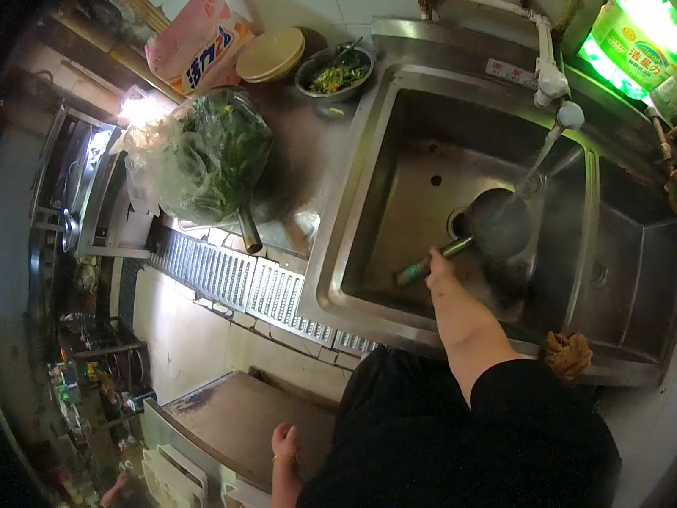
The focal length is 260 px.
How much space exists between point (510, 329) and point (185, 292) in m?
1.791

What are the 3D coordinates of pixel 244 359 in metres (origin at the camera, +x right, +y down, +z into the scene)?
(-0.551, 0.599, 1.355)

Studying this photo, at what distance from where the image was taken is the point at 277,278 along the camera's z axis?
141.7 cm

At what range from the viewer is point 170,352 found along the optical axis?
1536 mm

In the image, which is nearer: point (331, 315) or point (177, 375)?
point (331, 315)

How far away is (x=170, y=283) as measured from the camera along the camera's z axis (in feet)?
5.250

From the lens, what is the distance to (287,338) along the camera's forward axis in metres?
1.340

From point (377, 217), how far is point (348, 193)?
0.216 m

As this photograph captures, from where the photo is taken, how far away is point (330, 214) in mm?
527

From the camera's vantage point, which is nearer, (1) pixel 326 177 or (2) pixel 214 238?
(1) pixel 326 177

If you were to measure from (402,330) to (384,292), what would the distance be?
237 millimetres

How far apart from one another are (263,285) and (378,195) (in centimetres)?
94.2

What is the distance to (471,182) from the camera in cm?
71.0

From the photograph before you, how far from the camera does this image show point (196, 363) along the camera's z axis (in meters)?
1.413

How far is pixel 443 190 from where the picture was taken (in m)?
0.716

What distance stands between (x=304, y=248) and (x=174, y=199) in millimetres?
307

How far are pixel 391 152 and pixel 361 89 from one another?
0.241 metres

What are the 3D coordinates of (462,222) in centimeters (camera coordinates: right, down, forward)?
(35.4, -9.1, 68.6)

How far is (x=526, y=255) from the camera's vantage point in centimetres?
60.8

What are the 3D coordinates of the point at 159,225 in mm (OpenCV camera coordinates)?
(-1327, -209, 1589)
